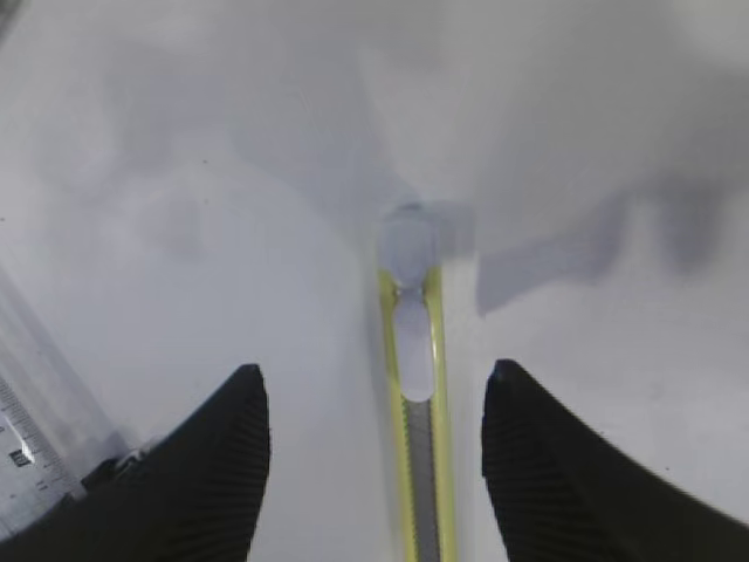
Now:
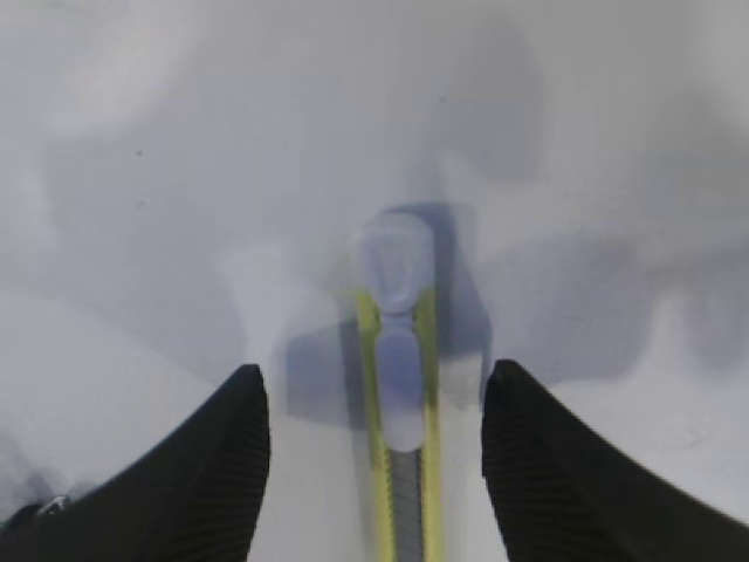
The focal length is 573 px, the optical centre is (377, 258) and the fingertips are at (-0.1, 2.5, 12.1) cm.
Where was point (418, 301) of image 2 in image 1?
[427, 277]
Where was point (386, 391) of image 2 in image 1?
[402, 352]
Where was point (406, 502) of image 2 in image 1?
[421, 449]
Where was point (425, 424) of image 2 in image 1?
[434, 379]
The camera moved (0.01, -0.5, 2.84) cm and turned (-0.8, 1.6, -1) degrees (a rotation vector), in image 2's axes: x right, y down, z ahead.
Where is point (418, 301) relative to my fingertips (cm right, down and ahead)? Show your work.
Match in image 1: (427, 277)
Lens distortion: small
With the camera's turn undone = (427, 277) rotated by (0.8, -1.6, 1) degrees = (411, 270)
Parallax in y = 270 - 301 = -31 px
Pixels from centre = 270 - 258 = 12 px
Depth = (focal length * move down - pixels from centre * move ahead) / parallax = (573 * (-0.5) - 12 * 2.84) / (-31) = (-286.5 - 34.08) / (-31) = -320.58 / (-31) = 10.3 cm
Right of the camera = (x - centre x) * depth / focal length = (418 - 377) * 10.3 / 573 = 0.7 cm
Down from the camera = (y - centre y) * depth / focal length = (301 - 258) * 10.3 / 573 = 0.8 cm
Offset = (right, down, depth) - fingertips = (0.7, 0.8, 10.3) - (-0.1, 2.5, 12.1) = (0.8, -1.7, -1.8) cm
Between the fingers? no
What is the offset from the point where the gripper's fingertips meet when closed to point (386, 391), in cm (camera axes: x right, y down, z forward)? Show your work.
Match in image 1: (402, 352)
Lens distortion: small
With the camera's turn undone = (402, 352) rotated by (0.8, -1.6, 1) degrees = (384, 344)
Parallax in y = 344 - 391 = -47 px
Pixels from centre = 344 - 258 = 86 px
Depth = (focal length * move down - pixels from centre * move ahead) / parallax = (573 * (-0.5) - 86 * 2.84) / (-47) = (-286.5 - 244.24) / (-47) = -530.74 / (-47) = 11.3 cm
Right of the camera = (x - centre x) * depth / focal length = (386 - 377) * 11.3 / 573 = 0.2 cm
Down from the camera = (y - centre y) * depth / focal length = (391 - 258) * 11.3 / 573 = 2.6 cm
Offset = (right, down, depth) - fingertips = (0.2, 2.6, 11.3) - (-0.1, 2.5, 12.1) = (0.3, 0.1, -0.8) cm
Between the fingers? yes
